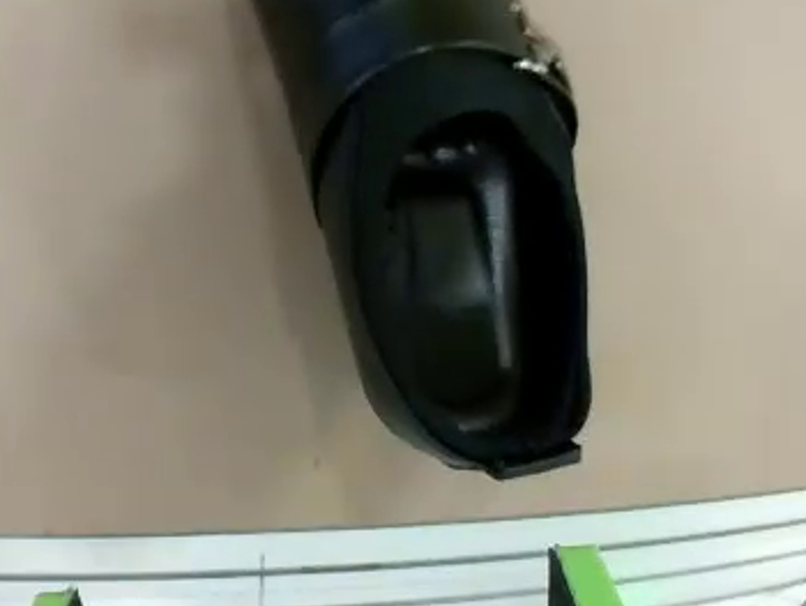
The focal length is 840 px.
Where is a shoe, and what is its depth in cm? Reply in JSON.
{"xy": [429, 109], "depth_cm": 19.2}
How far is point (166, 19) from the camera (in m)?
0.262
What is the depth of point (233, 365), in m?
0.304
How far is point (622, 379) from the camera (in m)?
0.336
